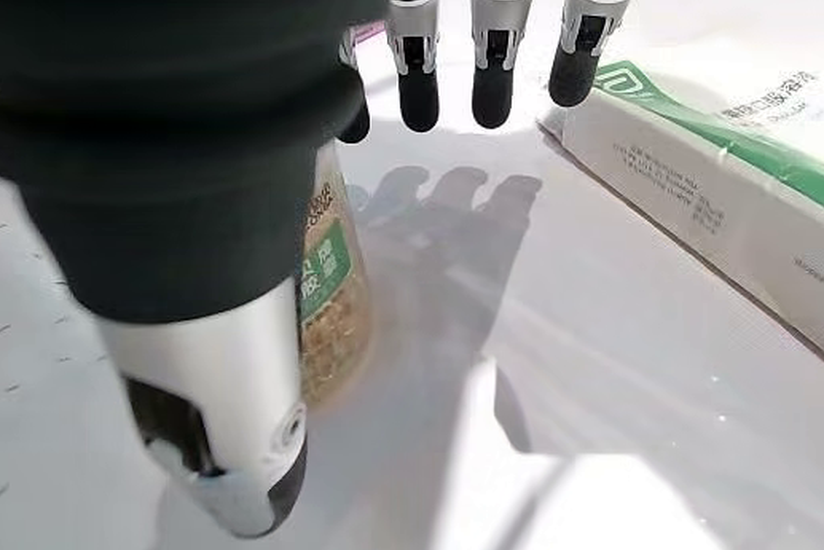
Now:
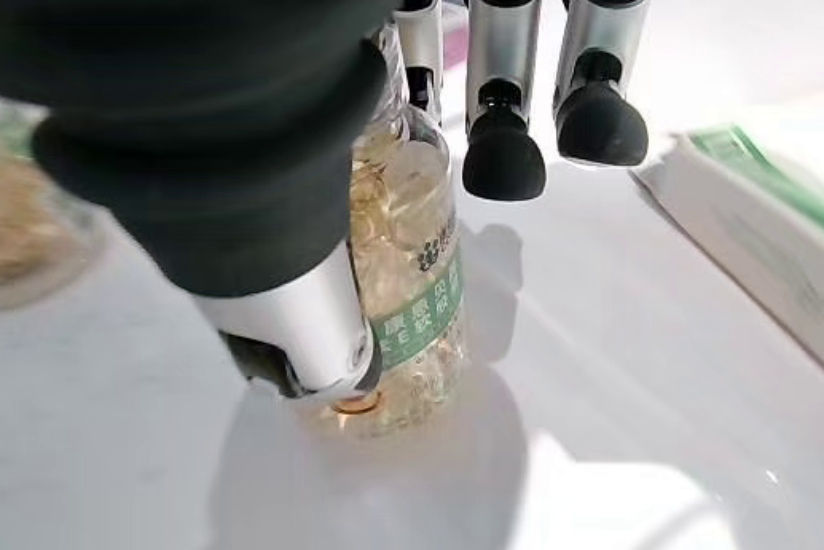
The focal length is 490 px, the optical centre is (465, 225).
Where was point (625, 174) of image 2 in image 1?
[530, 122]
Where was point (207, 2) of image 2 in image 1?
on the gripper
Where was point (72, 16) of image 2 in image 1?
on the gripper
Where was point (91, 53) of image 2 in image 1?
on the gripper
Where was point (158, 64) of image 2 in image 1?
on the gripper
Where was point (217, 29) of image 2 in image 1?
on the gripper
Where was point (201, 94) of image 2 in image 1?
on the gripper
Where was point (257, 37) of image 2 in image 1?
on the gripper
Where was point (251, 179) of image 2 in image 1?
on the gripper
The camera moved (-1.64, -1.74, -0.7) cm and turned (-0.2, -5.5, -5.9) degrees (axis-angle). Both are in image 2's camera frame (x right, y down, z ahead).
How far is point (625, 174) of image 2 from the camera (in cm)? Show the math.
Match in image 1: (530, 122)
Lens distortion: small
Without the rotation = (530, 122) rotated by (0.2, 5.5, 5.9) degrees = (589, 128)
Shift in y = 128 - 174 = -46 px
Pixels from centre = 128 - 225 = -97 px
Depth = (focal length · move down - pixels from centre · move ahead) / shift = (490 · (-1.74) - (-97) · (-0.7)) / (-46) = (-852.6 - 67.9) / (-46) = -920.5 / (-46) = 20.0 cm
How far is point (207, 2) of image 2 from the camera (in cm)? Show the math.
Match in image 1: it moves with the camera, so can't triangulate
Depth ≈ 4.1 cm
